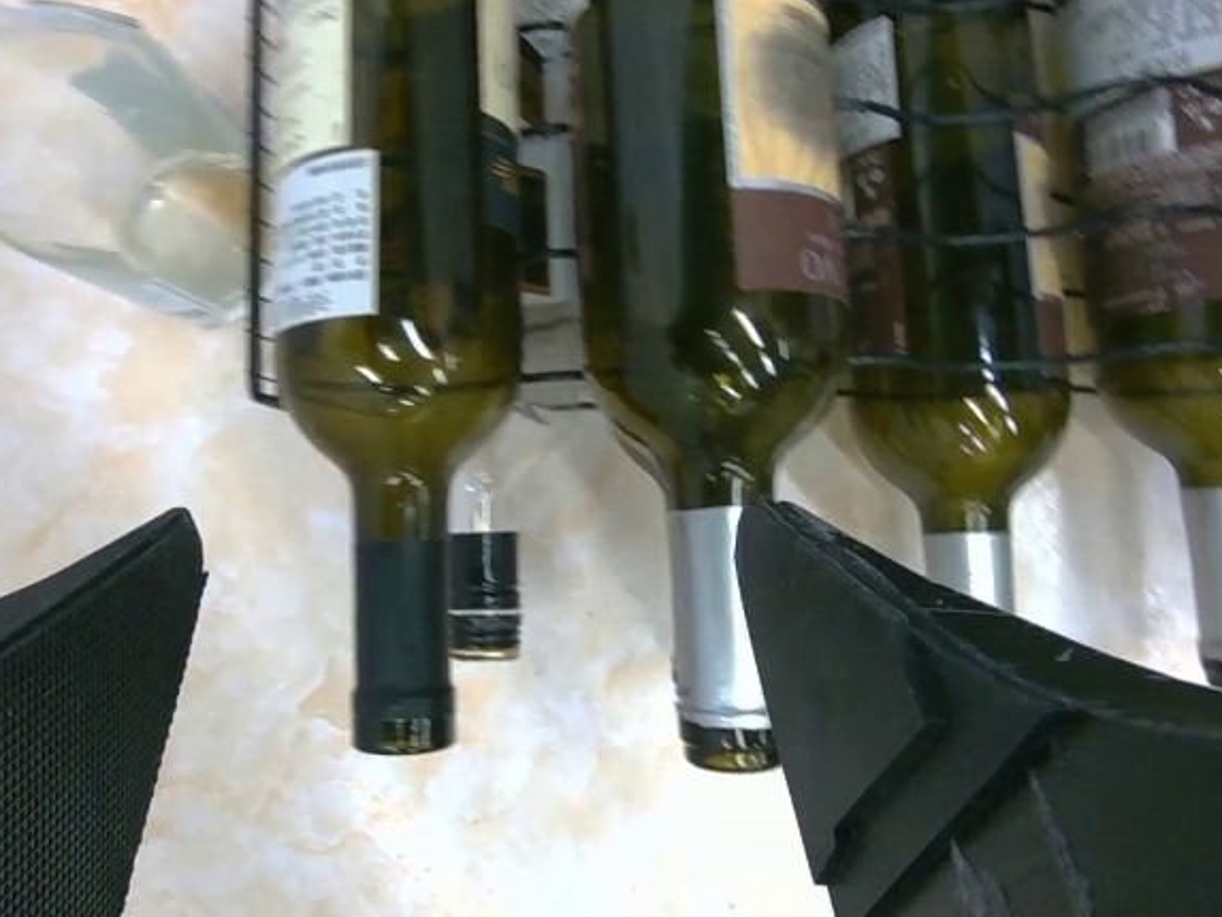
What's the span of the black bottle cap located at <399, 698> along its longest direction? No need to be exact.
About 6 centimetres.
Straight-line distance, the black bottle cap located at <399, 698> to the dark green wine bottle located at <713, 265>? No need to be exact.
About 14 centimetres.
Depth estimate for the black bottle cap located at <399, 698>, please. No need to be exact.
About 25 centimetres.
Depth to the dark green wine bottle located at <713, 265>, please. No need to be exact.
About 24 centimetres.
